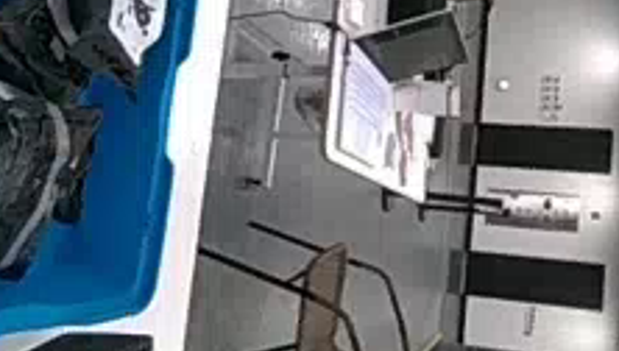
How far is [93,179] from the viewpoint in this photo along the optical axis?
0.50 m

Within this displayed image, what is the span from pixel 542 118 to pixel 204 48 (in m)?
8.42

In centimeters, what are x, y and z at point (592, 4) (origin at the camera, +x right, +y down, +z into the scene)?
(388.0, -235.8, 785.0)

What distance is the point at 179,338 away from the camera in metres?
0.68

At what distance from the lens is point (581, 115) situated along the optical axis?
8132 millimetres

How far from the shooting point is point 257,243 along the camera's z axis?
264.6 cm

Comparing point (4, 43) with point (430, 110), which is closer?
point (4, 43)

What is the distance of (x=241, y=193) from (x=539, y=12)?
7010mm

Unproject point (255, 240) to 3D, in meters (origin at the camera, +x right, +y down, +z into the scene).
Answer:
(-0.223, 0.275, 2.623)

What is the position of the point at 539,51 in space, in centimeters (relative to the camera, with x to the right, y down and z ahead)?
(323.8, -175.0, 817.3)

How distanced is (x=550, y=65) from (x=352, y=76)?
7704mm

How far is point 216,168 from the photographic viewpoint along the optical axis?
227.3 cm

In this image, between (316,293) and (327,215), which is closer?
(316,293)

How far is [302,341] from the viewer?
1.98 metres

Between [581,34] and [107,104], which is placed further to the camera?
[581,34]

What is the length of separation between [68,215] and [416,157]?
5.516 feet

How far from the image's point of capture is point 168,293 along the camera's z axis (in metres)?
0.65

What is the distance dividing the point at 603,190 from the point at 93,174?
8.94 meters

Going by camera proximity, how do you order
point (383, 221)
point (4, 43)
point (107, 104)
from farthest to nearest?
1. point (383, 221)
2. point (107, 104)
3. point (4, 43)

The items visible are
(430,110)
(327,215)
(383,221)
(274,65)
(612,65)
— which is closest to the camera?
(274,65)

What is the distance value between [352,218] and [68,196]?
359.4 cm

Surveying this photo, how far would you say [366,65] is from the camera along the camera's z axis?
56.17 inches

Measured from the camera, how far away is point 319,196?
3373mm
